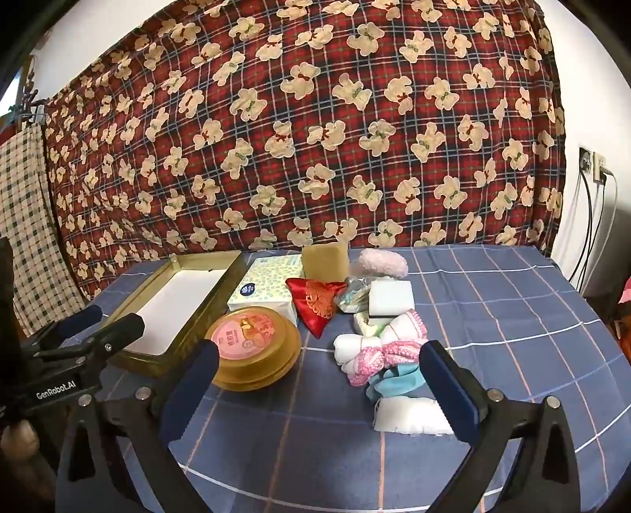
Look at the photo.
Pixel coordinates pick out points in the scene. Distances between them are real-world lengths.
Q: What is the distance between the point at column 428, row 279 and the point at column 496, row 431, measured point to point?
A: 37.8 centimeters
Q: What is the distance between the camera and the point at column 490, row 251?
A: 44.8 centimeters
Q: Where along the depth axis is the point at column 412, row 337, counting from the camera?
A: 23.1 centimeters
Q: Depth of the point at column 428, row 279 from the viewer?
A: 39.4 centimeters
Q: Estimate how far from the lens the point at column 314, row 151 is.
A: 42.5 centimeters
